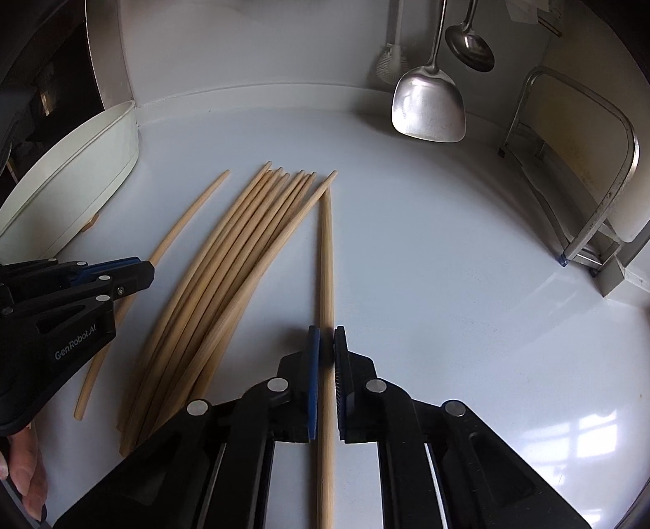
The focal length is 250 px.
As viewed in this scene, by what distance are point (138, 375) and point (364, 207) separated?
0.623 ft

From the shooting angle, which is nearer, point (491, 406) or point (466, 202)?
point (491, 406)

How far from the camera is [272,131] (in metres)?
0.273

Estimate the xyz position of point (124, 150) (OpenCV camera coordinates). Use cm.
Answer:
(-21.7, -12.8, 19.1)

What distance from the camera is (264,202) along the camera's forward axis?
0.182m

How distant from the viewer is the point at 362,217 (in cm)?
18.2

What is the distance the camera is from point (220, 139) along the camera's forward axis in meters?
0.266

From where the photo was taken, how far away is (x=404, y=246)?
167mm

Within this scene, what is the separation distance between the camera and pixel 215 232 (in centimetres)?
16.3

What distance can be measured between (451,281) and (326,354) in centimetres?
9.4

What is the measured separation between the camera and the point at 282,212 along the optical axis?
176mm

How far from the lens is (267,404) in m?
0.067

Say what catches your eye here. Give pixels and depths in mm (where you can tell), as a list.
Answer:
- metal rack [587, 162]
- spatula [429, 104]: 229 mm
- ladle [470, 48]

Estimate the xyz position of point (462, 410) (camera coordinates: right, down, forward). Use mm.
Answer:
(43, 44, 60)

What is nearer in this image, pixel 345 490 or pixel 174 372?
pixel 345 490

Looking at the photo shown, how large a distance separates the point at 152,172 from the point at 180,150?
50 mm

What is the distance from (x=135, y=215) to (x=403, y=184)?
246 millimetres

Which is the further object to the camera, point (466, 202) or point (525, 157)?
point (525, 157)
